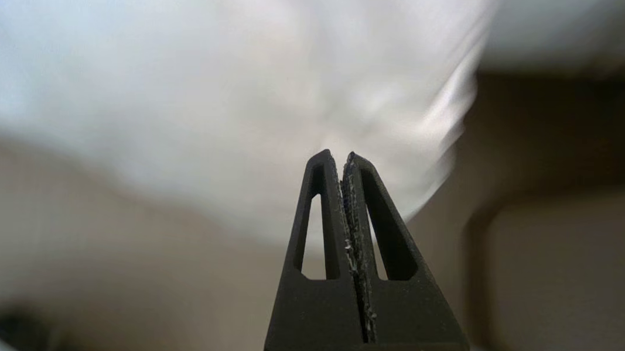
**Q: distance between the spot at (479, 181) and the spot at (212, 298)? [inches]**
20.9

**Where along the depth axis is the spot at (479, 181), counting from the camera? [inches]**
28.1

**depth from camera for the spot at (492, 286)
[inches]**
24.5

**Can you tell how far the spot at (212, 298) is from the camera? [inches]**
25.6

**Compute the norm of the vector from the spot at (256, 344) to the spot at (466, 127). [inches]**
21.8

**Tell me how far into the scene the spot at (578, 300) sits, measured from the camera. [inches]**
17.7

**What's the depth of the spot at (256, 344) in this frame? [inches]**
25.5

